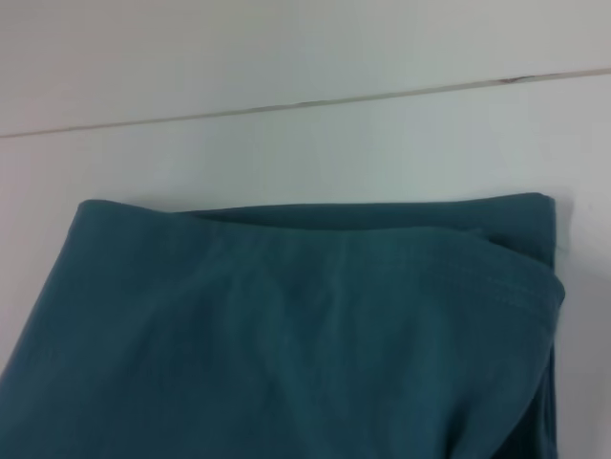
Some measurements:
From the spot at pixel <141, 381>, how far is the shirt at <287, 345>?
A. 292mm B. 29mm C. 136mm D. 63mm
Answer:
D.
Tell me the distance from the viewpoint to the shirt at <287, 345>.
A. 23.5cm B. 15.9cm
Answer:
A.
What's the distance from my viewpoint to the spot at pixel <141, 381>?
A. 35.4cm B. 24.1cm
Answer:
B.
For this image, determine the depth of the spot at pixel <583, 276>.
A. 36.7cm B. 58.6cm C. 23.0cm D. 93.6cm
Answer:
C.
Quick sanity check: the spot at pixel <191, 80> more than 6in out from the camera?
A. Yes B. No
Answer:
A.
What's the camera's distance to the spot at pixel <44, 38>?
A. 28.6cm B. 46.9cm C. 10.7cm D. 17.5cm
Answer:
B.
